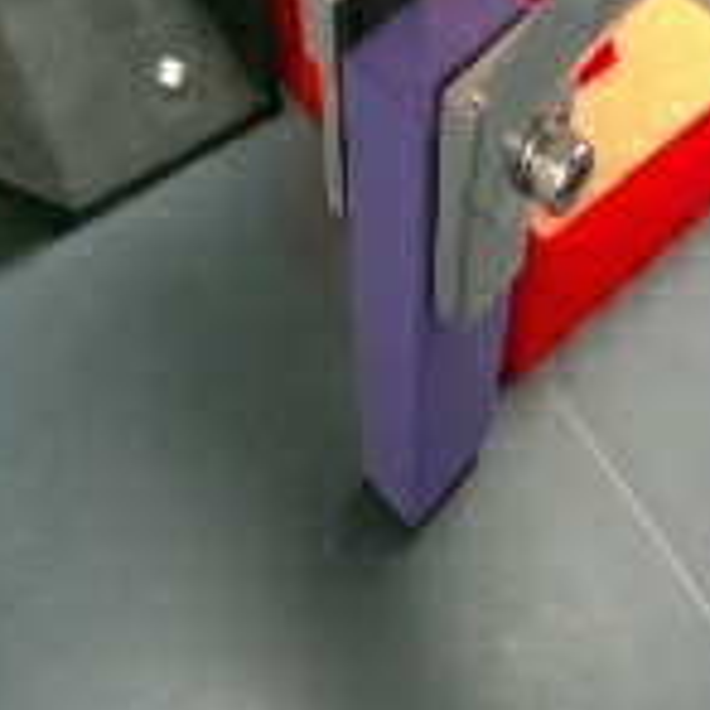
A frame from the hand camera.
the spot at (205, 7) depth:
11.4 in
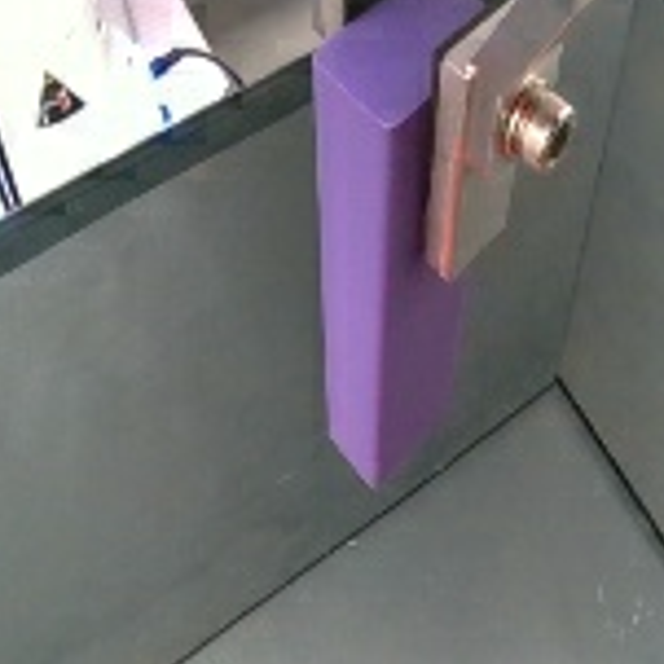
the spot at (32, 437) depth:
15.5 in
